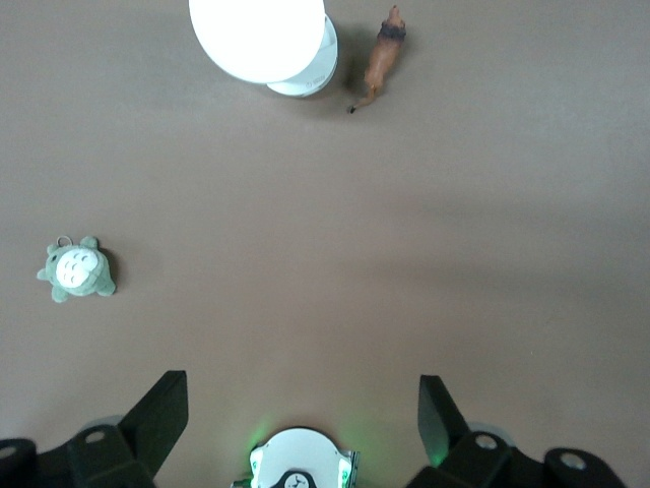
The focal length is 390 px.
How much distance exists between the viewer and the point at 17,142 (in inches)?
23.38

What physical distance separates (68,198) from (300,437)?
1.844 ft

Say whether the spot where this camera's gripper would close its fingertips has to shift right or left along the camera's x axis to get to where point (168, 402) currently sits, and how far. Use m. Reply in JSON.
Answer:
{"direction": "left", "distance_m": 0.044}

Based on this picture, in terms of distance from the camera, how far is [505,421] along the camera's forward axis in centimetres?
69.9

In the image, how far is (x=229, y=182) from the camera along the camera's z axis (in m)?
0.601

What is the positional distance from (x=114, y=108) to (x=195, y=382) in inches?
18.53

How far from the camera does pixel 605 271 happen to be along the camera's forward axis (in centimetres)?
61.8

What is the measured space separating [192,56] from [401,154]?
12.98 inches

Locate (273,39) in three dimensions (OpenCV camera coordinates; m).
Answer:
(-0.048, -0.183, 0.343)

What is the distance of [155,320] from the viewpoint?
0.670m

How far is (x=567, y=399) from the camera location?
2.238 feet

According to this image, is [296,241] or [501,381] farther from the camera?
[501,381]

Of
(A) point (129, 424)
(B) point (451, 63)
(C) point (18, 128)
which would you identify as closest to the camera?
(A) point (129, 424)

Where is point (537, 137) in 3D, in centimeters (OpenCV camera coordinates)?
(30.4, -16.0, 56.7)

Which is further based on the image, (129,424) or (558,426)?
(558,426)

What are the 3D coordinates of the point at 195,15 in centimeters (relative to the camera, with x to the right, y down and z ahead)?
(-11.0, -19.3, 32.3)

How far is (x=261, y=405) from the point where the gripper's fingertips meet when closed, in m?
0.599

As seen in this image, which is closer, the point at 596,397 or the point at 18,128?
the point at 18,128

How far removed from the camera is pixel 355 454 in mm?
732

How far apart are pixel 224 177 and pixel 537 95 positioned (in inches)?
18.44

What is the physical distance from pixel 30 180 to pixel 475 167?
68.4 cm

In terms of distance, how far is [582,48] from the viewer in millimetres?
533

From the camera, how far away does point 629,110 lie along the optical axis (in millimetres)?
552

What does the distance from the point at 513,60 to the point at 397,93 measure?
6.43 inches

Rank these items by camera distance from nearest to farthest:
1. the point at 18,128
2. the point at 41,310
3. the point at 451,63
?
1. the point at 451,63
2. the point at 18,128
3. the point at 41,310

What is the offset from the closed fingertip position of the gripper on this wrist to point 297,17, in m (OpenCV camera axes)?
(-0.017, -0.265, 0.179)

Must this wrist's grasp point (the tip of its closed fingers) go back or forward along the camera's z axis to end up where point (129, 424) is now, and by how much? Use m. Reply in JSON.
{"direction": "back", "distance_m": 0.049}
